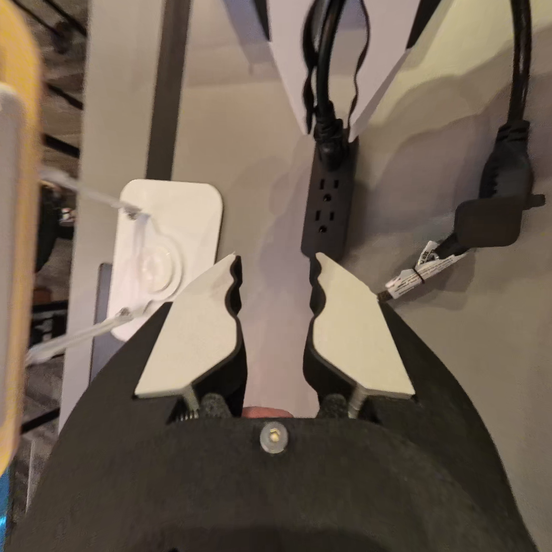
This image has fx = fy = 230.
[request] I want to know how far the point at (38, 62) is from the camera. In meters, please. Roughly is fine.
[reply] 0.14 m
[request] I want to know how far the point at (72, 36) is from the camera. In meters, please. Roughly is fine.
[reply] 1.96 m
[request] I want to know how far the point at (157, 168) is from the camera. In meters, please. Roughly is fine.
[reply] 0.31 m
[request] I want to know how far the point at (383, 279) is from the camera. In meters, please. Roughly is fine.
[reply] 0.22 m
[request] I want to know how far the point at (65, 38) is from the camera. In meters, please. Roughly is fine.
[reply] 1.96 m
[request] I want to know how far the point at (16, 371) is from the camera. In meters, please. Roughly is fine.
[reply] 0.16 m
